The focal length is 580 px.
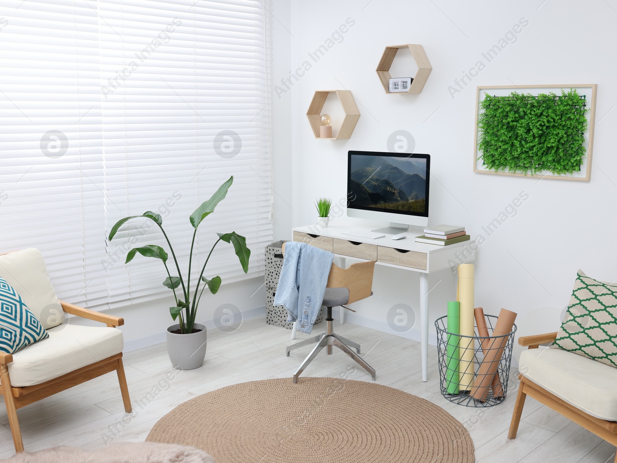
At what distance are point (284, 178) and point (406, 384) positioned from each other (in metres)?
2.15

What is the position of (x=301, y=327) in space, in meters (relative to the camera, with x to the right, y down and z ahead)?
(-0.04, 0.57, 3.49)

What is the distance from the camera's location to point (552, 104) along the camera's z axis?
132 inches

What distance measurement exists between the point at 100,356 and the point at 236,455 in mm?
887

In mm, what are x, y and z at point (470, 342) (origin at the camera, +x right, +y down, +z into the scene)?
(910, 625, 3272)

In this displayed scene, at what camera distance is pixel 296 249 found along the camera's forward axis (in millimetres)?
3493

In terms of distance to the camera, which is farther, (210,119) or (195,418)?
(210,119)

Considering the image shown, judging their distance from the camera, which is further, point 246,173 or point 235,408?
point 246,173

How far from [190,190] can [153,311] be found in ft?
2.99

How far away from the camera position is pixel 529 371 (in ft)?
9.05

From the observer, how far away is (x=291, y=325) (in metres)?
4.54

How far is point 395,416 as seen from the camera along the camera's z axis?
3.09 metres

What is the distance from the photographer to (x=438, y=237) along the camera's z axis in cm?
362

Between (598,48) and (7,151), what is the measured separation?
337cm

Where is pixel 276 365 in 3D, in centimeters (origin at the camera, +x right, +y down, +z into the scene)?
(-21, 87, 379)

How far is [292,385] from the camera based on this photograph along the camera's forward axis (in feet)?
11.4

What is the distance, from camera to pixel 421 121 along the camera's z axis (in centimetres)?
405

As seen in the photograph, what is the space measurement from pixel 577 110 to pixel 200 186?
2.57 m

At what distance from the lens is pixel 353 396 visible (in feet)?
10.9

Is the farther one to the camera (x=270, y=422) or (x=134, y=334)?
(x=134, y=334)

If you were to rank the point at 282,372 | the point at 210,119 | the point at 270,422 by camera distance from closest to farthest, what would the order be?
the point at 270,422 → the point at 282,372 → the point at 210,119

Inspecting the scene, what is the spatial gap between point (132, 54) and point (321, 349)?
7.54 ft

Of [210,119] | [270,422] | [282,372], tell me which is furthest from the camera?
[210,119]
